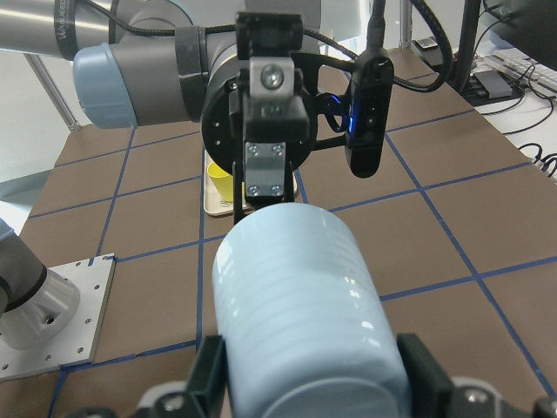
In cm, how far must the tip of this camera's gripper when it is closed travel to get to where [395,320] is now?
52.5

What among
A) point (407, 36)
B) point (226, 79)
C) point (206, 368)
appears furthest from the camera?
point (407, 36)

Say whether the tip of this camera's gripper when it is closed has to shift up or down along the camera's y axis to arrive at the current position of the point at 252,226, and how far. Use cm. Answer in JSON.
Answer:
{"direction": "up", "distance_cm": 5.0}

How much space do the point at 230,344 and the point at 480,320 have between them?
58.1 centimetres

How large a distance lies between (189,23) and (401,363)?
37.4 centimetres

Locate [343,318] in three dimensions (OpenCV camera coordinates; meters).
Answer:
(0.022, 0.037, 0.138)

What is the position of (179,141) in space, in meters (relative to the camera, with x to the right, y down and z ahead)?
(-0.298, -0.205, 1.208)

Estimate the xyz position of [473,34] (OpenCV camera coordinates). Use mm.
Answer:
(524, -474, 1085)

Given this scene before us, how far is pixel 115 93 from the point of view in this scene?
0.34 m

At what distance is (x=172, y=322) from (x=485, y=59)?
1218mm

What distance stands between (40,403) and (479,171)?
92.5 cm

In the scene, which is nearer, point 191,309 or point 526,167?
point 191,309

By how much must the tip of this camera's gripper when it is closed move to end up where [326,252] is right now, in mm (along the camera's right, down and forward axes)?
(7, -40, 7)

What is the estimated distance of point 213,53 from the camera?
0.34m

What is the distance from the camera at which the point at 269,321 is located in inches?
5.47

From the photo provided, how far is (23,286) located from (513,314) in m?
0.79

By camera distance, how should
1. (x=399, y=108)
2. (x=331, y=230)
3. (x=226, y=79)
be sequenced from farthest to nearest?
(x=399, y=108) > (x=226, y=79) > (x=331, y=230)

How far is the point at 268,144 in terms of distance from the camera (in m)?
0.25

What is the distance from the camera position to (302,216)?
0.18 meters

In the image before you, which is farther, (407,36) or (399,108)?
(407,36)

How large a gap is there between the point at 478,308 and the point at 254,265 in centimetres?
57.9

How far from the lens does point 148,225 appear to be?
943 millimetres

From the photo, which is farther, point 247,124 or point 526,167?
point 526,167

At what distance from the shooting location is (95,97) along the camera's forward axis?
347 mm

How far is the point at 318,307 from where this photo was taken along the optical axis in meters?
0.14

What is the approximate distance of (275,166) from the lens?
10.39 inches

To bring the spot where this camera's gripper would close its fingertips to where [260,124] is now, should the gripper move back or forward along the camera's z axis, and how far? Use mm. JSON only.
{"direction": "forward", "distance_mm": 48}
